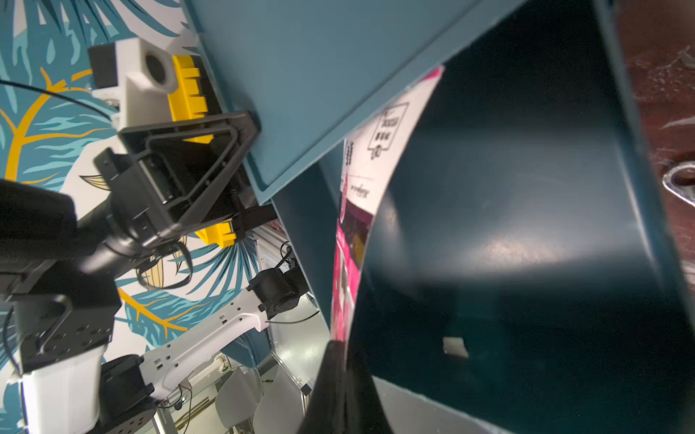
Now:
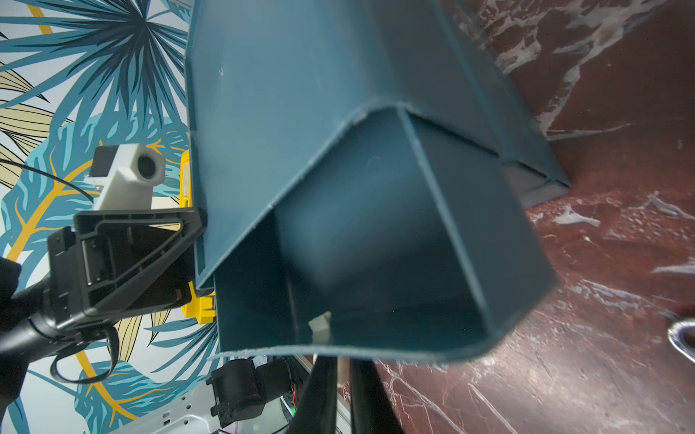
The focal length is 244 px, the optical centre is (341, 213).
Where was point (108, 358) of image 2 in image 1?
[144, 289]
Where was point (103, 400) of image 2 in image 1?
[153, 321]
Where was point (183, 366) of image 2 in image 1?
[212, 285]
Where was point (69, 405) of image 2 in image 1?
[126, 329]
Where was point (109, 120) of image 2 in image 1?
[40, 38]
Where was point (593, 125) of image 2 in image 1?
out of view
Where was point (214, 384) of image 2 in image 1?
[255, 290]
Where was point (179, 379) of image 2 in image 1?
[212, 295]
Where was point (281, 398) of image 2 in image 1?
[308, 293]
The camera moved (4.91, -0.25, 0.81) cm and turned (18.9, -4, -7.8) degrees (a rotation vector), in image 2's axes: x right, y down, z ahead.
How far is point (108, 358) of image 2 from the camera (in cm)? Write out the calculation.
In image 1: (144, 289)
Lens distortion: small, but non-square pixels can throw off triangulation
Depth by eye ≈ 57.4 cm
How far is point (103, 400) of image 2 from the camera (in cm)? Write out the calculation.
In image 1: (153, 321)
Lens distortion: small, but non-square pixels can throw off triangulation
Depth by eye ≈ 57.6 cm
